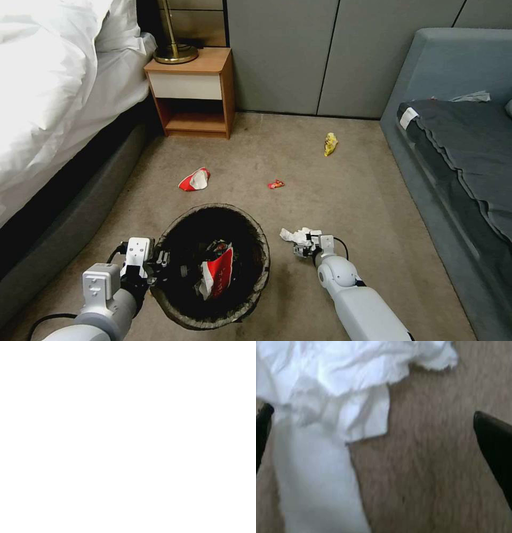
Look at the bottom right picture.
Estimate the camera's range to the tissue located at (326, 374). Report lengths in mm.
about 121 millimetres
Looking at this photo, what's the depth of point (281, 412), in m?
about 0.119 metres
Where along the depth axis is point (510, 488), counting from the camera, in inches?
about 4.0 inches
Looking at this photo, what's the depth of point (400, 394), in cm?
about 13.4 centimetres
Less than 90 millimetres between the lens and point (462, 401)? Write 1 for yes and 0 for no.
0
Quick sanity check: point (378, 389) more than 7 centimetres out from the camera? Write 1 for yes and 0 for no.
1
